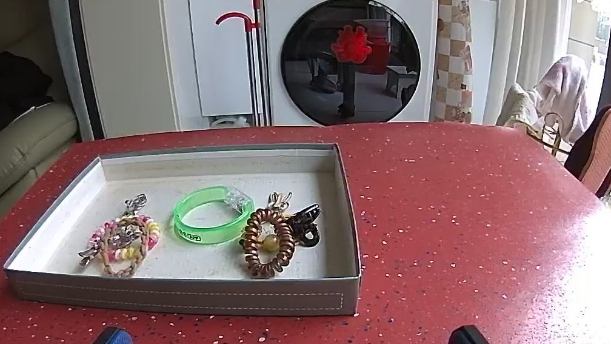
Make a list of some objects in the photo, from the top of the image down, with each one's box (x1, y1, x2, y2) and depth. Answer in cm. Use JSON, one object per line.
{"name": "red flower decoration", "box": [331, 25, 372, 64], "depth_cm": 115.4}
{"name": "gray shallow box", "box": [4, 144, 361, 315], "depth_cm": 28.2}
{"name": "green bracelet", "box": [173, 186, 255, 245], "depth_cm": 34.8}
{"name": "colorful beaded bracelet", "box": [79, 195, 161, 277], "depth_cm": 31.8}
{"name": "black hair clip", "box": [286, 204, 321, 248], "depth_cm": 30.3}
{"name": "brown coil hair tie", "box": [241, 209, 295, 278], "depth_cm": 28.6}

